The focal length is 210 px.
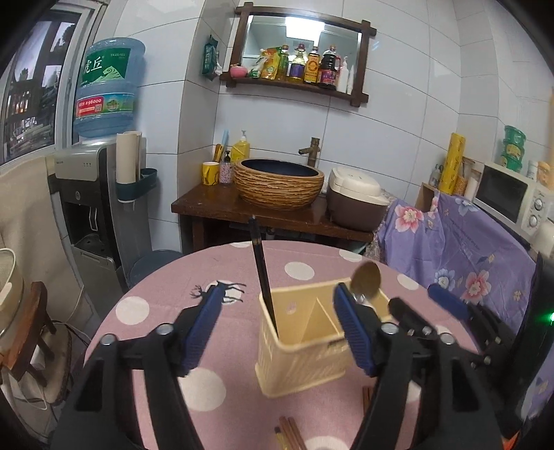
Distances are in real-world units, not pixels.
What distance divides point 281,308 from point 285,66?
1.080 metres

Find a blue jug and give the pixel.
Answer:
(107, 87)

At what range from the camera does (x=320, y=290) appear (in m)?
0.231

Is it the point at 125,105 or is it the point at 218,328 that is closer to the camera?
the point at 218,328

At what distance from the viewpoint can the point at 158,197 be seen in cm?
80.6

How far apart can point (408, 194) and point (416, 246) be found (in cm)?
58.7

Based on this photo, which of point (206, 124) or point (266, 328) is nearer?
point (266, 328)

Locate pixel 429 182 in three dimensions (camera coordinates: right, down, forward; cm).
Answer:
(97.2, -31.8, 108.0)

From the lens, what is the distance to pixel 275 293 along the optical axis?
0.690 feet

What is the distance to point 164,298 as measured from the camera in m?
0.351

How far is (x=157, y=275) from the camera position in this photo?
0.401 m

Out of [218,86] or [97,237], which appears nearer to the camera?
[97,237]

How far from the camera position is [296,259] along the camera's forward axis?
0.544 m

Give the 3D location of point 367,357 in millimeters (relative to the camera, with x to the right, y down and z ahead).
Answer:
(37, 52, 71)

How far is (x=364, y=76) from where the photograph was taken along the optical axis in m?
0.826

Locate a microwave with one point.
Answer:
(509, 194)

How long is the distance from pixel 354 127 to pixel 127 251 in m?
1.252

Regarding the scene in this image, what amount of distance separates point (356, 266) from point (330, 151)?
751 millimetres

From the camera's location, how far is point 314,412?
20.8 centimetres

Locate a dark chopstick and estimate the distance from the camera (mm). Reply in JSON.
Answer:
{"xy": [261, 273], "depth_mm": 191}
